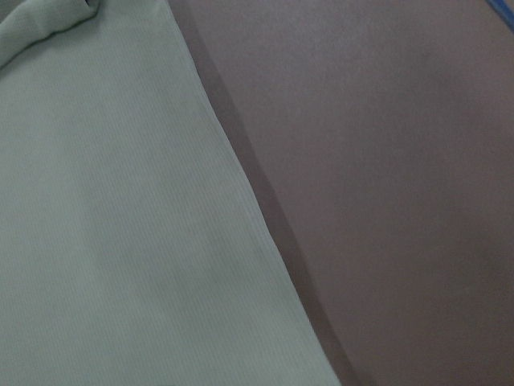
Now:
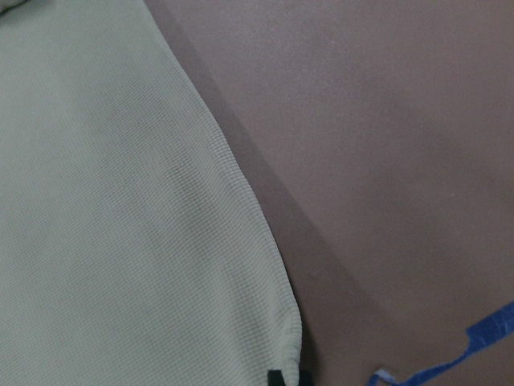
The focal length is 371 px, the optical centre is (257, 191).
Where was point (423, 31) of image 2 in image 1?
[461, 120]
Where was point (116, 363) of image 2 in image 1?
out of view
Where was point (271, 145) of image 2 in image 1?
[298, 214]
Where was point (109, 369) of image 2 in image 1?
out of view
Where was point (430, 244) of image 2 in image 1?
[439, 337]
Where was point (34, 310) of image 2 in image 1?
[66, 333]
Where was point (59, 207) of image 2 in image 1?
[94, 240]
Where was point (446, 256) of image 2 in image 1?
[453, 351]
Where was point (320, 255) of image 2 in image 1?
[334, 329]
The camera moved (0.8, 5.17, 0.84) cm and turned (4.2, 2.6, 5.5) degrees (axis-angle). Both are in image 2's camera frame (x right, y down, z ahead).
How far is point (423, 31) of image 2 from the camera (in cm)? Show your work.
Same point in image 1: (461, 120)
Lens distortion: small
Without the rotation = (461, 120) rotated by (-4.2, -2.6, -5.5) degrees = (431, 131)
Shift in y = 131 - 31 = 100 px
Pixels from centre = 131 - 191 = -60 px
Depth = (focal length * move down - pixels from centre * move ahead) / shift = (371 * 5.17 - (-60) * 0.84) / 100 = (1918.07 - (-50.4)) / 100 = 1968.47 / 100 = 19.7 cm
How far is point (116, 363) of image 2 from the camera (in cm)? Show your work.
Same point in image 1: out of view, so can't triangulate
Depth ≈ 19.9 cm
